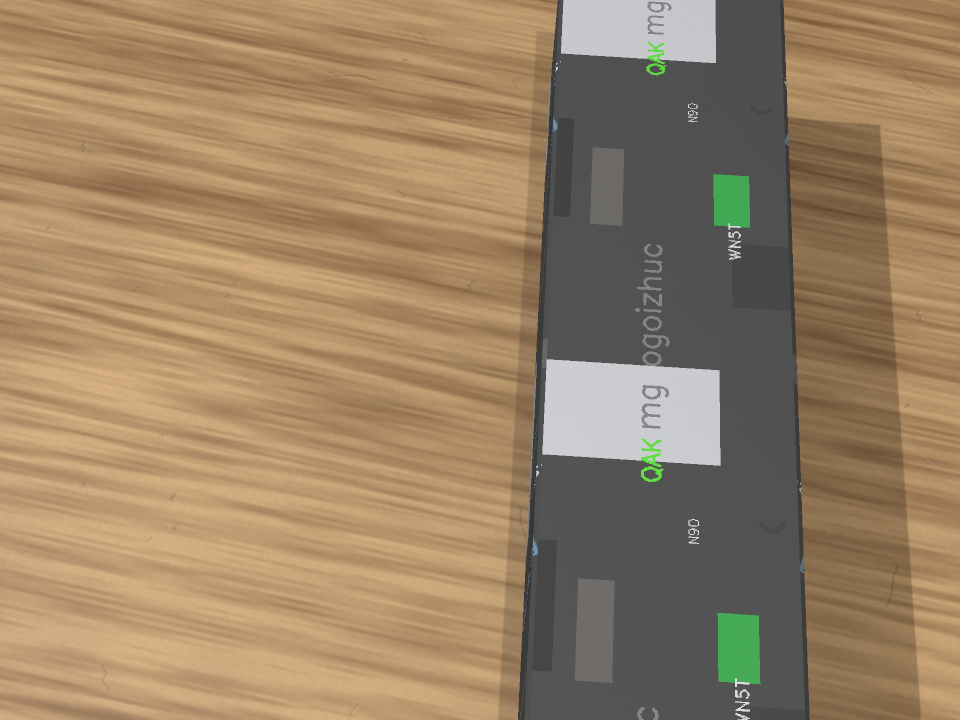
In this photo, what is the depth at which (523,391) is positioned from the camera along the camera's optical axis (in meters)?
0.359

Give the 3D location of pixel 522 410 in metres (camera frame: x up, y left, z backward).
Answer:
(-0.009, -0.008, -0.357)

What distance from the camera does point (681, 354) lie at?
31.8 centimetres

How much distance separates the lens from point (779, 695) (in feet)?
0.938

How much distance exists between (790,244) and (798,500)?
5.0 centimetres

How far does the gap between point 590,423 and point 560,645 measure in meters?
0.040

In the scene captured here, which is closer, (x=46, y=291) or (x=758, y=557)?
(x=758, y=557)

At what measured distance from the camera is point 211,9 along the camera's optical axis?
0.408 metres

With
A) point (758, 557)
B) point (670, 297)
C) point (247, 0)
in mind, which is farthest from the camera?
point (247, 0)

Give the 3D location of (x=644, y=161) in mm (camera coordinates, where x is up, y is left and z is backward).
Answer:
(35, -29, -339)

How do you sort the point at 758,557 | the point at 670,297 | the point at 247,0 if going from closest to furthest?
the point at 758,557 → the point at 670,297 → the point at 247,0

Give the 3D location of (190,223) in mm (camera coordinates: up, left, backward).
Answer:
(27, 57, -377)

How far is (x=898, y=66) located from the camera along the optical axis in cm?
40.5

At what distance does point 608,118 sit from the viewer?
1.130 feet

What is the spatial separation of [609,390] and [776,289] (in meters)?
0.036

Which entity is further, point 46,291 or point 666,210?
point 46,291

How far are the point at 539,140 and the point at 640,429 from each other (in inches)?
3.93

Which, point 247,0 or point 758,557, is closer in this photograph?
point 758,557

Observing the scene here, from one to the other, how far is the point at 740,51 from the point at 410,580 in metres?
0.115

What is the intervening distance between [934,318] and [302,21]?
5.75 inches

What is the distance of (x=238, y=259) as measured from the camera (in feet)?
1.224

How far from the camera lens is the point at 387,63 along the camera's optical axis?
0.401 meters

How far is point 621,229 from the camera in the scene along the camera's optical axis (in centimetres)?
33.1
